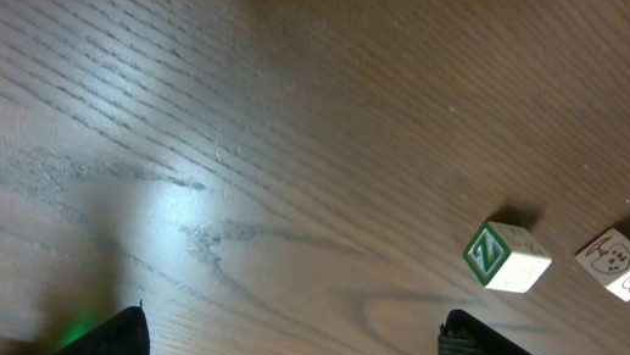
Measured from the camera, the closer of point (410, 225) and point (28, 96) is point (28, 96).
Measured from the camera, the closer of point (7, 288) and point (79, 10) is point (79, 10).
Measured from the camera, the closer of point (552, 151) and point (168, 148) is point (168, 148).
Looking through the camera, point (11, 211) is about 0.19 m away.
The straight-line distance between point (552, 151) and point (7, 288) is 0.32 m.
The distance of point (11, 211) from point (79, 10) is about 0.11 m.
